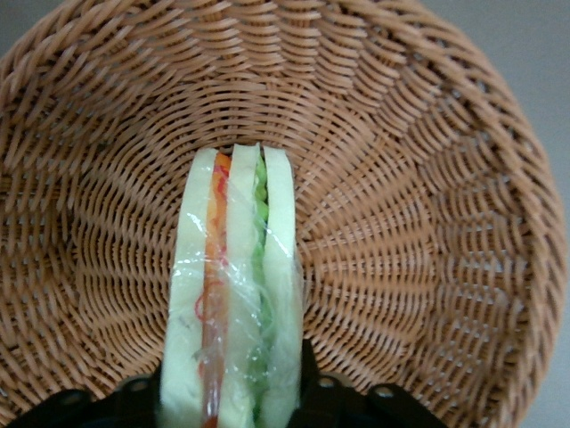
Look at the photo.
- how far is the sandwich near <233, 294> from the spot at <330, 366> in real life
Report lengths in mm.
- approx 111mm
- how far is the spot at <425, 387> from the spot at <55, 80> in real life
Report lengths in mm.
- approx 247mm
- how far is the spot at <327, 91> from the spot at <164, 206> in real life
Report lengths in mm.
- approx 112mm
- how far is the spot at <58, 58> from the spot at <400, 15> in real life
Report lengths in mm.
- approx 148mm
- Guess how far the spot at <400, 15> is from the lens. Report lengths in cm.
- It's roughly 13.9cm from the lens.
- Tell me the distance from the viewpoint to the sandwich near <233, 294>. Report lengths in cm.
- Looks like 13.1cm.
